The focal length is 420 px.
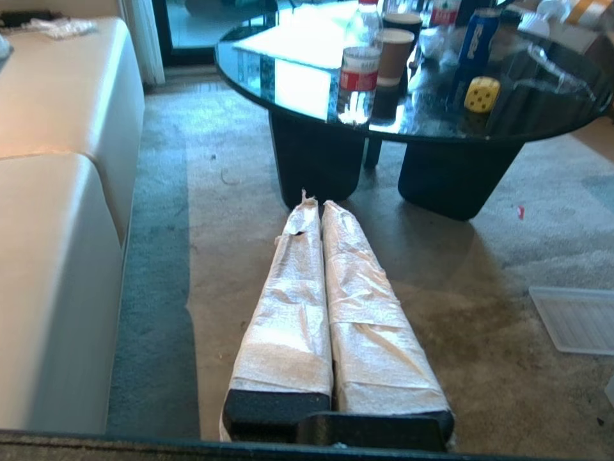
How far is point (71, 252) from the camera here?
1.699 feet

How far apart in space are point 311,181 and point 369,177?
306mm

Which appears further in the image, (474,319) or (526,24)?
(526,24)

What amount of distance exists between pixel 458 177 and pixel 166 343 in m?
0.89

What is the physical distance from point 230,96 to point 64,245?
4.962 feet

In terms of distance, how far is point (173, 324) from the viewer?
0.93m

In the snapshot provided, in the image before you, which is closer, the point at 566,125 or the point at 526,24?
the point at 566,125

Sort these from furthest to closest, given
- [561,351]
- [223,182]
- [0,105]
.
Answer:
[223,182]
[561,351]
[0,105]

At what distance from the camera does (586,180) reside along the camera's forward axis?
4.874ft

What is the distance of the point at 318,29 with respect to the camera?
119.2 centimetres

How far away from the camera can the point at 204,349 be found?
88.5 cm

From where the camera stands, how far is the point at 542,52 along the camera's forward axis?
3.338ft

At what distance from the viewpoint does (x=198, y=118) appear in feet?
5.57

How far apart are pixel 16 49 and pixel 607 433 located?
152.2 centimetres

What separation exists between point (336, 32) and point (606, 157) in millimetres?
1158

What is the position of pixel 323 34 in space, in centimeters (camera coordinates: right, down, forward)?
(4.4, -53.9, 115.8)

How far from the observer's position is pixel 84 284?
546 mm

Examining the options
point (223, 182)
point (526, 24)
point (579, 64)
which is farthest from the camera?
point (526, 24)

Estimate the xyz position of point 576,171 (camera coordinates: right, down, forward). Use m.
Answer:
(0.944, -0.205, 1.527)

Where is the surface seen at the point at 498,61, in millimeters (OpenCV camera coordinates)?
(466, -412, 1054)

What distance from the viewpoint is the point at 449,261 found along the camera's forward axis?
44.87 inches

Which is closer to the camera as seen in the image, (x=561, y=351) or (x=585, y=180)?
(x=561, y=351)

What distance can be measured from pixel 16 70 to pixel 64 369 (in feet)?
2.51
